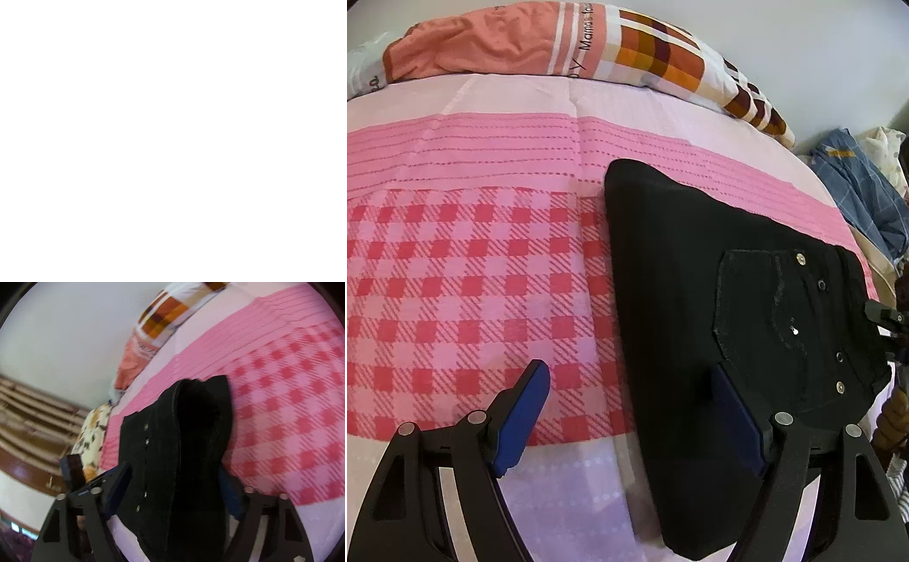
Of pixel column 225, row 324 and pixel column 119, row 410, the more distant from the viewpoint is pixel column 119, row 410.
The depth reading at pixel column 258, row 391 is 91 mm.
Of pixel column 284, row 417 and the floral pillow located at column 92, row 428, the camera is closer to pixel column 284, row 417.
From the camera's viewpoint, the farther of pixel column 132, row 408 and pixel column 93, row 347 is pixel column 93, row 347.
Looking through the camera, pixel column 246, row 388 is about 103 mm away.
